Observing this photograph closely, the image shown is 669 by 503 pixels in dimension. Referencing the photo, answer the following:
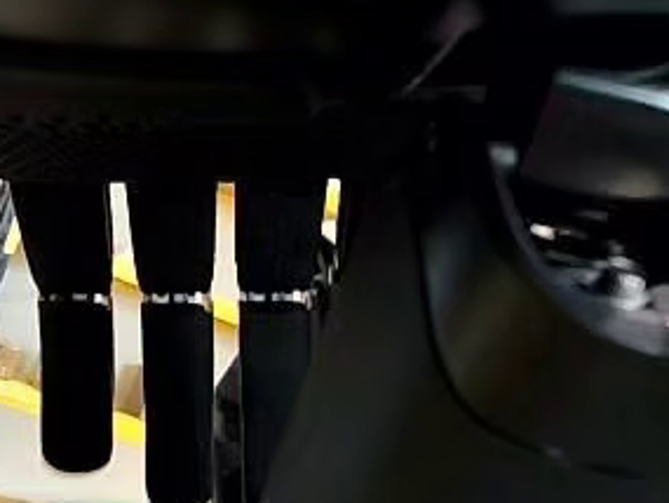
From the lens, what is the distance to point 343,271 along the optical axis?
0.241 ft

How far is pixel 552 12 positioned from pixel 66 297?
0.109 m

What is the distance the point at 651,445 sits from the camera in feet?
0.212

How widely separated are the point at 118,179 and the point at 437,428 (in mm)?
50

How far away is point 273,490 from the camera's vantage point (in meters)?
0.085

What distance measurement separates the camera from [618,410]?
62 mm

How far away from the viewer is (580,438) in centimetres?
6.4

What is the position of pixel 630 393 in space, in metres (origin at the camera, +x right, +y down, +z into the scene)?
(0.024, 0.012, 0.061)

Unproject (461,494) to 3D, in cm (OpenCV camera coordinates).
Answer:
(1.2, 2.3, 6.8)

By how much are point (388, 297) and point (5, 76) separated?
37 millimetres

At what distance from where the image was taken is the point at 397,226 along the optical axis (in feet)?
0.214

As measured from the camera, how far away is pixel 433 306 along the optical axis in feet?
0.204

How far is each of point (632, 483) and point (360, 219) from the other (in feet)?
0.112

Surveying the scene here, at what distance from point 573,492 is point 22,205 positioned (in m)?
0.106

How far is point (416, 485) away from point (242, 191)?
0.080m

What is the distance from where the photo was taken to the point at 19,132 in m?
0.068

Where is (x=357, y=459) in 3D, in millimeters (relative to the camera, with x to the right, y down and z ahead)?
(2, 21, 71)

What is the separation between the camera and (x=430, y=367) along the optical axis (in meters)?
0.063
